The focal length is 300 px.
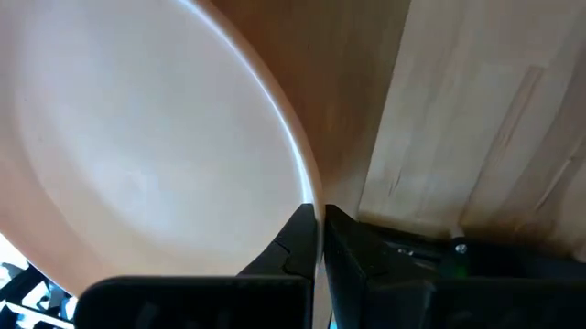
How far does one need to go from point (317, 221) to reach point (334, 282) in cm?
1.8

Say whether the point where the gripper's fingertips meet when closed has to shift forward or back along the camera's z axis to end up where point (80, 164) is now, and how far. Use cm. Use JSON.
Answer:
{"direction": "forward", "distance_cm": 4.8}

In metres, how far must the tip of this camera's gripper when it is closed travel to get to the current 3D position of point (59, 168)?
0.148

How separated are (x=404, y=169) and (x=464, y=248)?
0.092 m

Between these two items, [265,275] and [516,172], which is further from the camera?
[516,172]

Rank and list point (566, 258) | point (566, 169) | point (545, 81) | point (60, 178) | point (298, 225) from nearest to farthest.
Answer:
1. point (298, 225)
2. point (60, 178)
3. point (545, 81)
4. point (566, 169)
5. point (566, 258)

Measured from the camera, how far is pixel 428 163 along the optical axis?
0.858ft

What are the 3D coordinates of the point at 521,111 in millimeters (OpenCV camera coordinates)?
(172, -43, 223)

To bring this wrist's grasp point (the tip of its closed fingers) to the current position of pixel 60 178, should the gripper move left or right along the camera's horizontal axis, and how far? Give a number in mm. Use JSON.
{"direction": "left", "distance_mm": 139}

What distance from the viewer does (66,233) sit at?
0.167 metres

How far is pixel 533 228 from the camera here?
268 mm

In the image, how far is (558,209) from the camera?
9.97 inches

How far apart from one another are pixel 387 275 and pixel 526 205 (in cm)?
27.2

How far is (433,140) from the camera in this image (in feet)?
0.823

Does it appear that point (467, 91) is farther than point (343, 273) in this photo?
Yes

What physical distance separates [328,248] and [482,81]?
203 mm

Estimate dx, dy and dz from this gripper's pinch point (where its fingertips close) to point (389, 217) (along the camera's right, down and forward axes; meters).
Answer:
(0.086, 0.032, 0.192)

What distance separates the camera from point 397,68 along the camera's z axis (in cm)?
23.0

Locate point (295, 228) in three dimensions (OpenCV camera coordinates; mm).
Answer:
(0, 17, 84)

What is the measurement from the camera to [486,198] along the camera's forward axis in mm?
265

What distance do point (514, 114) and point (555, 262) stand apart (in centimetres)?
14.0

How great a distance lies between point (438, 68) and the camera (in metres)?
0.222

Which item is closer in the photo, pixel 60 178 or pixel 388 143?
pixel 60 178

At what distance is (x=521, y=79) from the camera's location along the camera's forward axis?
212 millimetres

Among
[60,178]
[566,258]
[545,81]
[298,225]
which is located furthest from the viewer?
[566,258]

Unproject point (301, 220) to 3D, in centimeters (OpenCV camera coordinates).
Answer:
(0.2, 1.6, 8.9)

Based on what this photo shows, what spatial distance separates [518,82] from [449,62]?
52 millimetres
